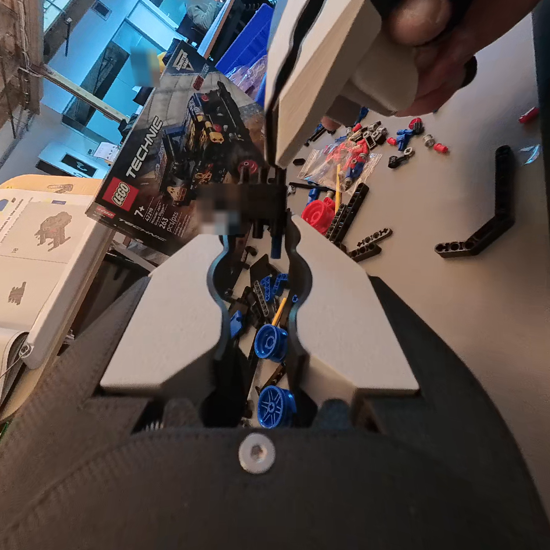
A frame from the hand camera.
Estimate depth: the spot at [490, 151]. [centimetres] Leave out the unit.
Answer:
20.0
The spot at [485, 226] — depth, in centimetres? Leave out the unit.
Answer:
18.0
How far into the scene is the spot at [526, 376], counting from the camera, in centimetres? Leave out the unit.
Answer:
15.1
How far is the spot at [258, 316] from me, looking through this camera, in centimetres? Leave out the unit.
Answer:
31.6
